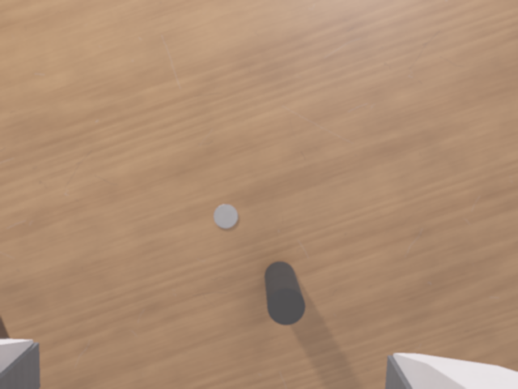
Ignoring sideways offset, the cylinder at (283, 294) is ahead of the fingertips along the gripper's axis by 172 millimeters.
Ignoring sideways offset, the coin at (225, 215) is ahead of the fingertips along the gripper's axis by 239 millimeters.
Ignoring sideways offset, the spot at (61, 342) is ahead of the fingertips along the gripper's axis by 236 millimeters.
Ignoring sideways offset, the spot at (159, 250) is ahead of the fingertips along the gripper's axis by 240 millimeters.
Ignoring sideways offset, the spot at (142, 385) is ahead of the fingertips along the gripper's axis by 237 millimeters.
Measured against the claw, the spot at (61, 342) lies left.
